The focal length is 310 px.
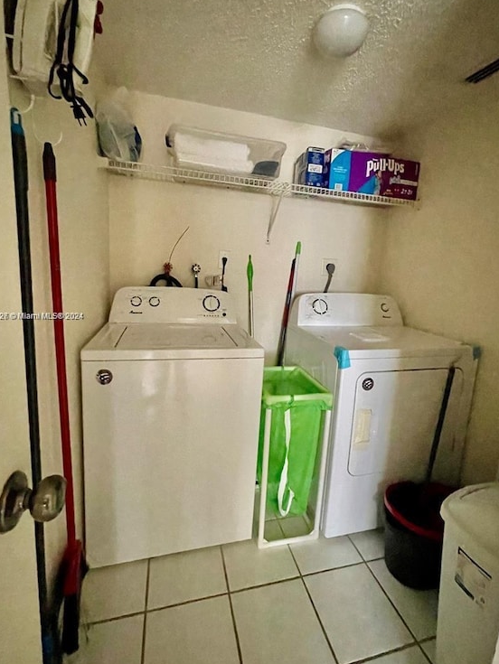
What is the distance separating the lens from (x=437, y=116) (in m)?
1.67

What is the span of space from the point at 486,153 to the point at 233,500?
206 cm

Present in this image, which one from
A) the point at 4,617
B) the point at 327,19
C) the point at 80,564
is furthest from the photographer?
the point at 80,564

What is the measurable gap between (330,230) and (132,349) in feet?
4.94

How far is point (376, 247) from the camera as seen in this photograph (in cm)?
217

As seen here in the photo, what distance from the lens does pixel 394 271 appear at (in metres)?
2.08

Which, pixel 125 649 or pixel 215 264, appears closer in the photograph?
pixel 125 649

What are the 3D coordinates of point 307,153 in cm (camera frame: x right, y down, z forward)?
(33, -101, 169)

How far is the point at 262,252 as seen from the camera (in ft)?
6.43

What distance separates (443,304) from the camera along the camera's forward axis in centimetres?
173

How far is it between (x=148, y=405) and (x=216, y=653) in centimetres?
88

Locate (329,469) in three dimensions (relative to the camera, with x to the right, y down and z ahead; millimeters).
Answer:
(385, 651, 1505)

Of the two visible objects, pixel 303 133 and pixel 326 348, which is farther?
pixel 303 133

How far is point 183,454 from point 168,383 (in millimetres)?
326

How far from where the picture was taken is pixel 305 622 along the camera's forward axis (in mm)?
1236

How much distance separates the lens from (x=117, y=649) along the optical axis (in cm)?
113

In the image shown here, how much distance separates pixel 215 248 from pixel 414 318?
4.37 ft

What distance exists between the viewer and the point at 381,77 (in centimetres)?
135

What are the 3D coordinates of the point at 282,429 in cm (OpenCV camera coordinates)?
(16, 46, 149)

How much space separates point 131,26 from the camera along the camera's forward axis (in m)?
1.14

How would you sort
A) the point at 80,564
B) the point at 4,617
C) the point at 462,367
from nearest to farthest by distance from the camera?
the point at 4,617, the point at 80,564, the point at 462,367

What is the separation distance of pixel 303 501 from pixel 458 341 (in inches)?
46.4
